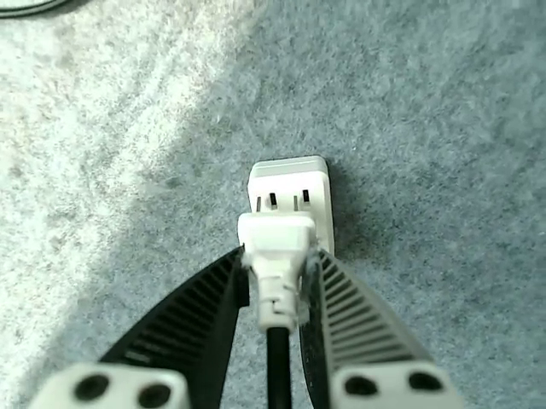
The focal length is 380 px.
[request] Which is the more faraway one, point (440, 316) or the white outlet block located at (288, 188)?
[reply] point (440, 316)
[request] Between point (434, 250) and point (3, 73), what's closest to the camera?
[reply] point (3, 73)
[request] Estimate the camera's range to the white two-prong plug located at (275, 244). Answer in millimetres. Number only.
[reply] 123
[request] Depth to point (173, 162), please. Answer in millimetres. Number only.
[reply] 156
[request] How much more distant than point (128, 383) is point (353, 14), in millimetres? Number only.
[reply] 59
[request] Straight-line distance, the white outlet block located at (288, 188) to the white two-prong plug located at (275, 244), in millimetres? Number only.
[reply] 26
